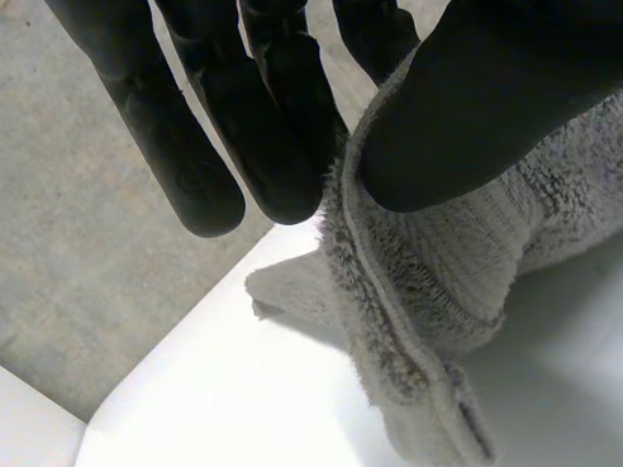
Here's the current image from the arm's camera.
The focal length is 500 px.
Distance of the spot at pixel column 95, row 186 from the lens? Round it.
63 cm
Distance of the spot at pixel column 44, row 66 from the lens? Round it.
59 cm
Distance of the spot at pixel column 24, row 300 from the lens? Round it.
63 cm
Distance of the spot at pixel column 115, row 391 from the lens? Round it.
66 cm
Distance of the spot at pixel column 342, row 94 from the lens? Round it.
69 cm
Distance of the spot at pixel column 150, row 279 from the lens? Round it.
66 cm
